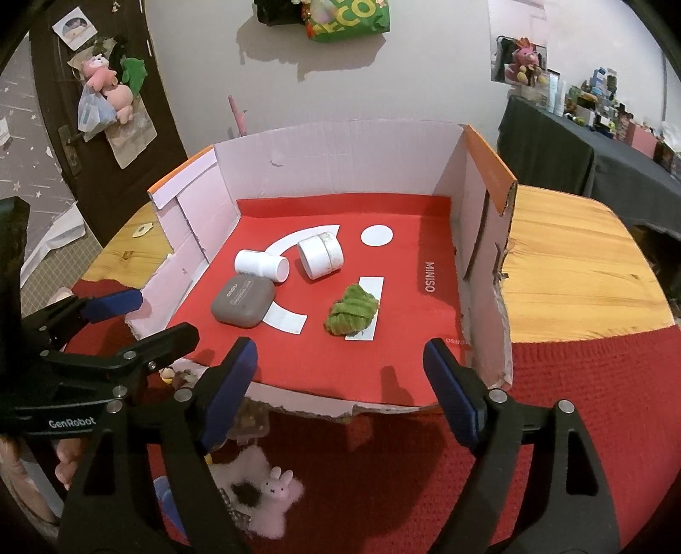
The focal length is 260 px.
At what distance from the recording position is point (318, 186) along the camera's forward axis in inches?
11.05

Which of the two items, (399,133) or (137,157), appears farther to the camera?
(137,157)

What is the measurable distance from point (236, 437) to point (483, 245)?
0.217 metres

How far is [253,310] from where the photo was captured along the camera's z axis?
19.6 cm

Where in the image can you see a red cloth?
(603,398)

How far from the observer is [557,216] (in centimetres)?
26.0

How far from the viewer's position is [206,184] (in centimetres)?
26.1

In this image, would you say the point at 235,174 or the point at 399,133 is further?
the point at 235,174

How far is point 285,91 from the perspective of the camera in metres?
1.046

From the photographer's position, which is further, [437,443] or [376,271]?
[376,271]

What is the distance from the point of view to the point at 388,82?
0.930 meters

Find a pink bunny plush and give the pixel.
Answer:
(277, 494)

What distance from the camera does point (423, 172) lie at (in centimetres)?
23.8

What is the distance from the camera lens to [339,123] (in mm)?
228

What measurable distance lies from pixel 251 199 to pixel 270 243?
0.071m

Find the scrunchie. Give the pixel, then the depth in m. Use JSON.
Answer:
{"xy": [351, 309], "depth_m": 0.174}

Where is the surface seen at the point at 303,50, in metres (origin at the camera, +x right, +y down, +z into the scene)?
(-0.161, -1.006, 0.874)

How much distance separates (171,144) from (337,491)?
1792 mm

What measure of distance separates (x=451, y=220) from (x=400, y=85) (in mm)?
1033

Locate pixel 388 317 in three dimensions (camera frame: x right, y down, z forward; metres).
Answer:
(0.038, 0.034, 0.193)
